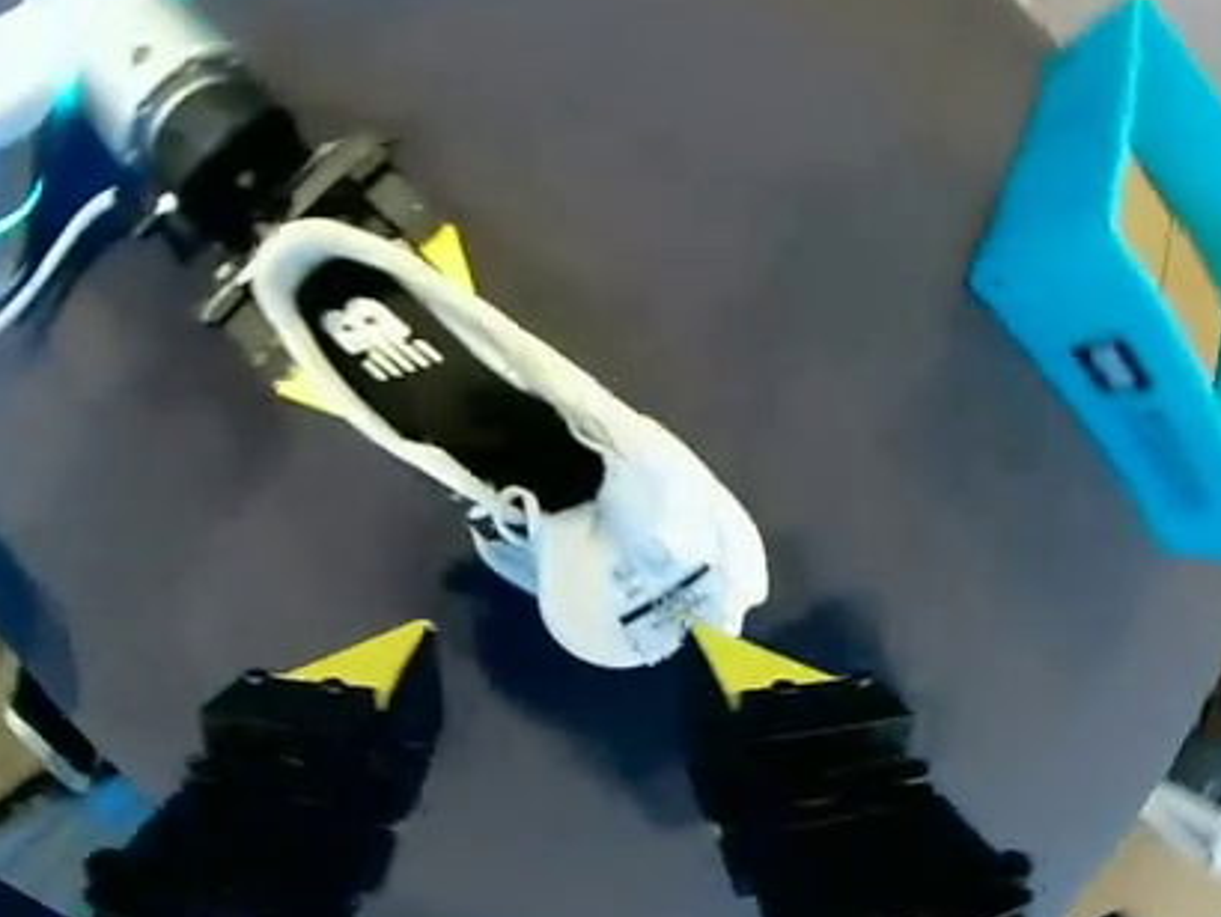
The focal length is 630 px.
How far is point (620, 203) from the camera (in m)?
0.355
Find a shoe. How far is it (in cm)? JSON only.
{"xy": [474, 394], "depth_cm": 30.2}
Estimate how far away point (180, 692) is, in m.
0.319
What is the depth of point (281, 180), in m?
0.280
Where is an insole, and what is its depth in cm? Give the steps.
Location: (388, 349)
Edge pixels: (408, 439), (475, 355)
Size in the image = √((475 - 408)² + (439 - 355)²) = 107 px
Actual size ≈ 5.3 cm
Depth = focal length × actual size / size in the image = 630 × 5.3 / 107 = 31.2 cm
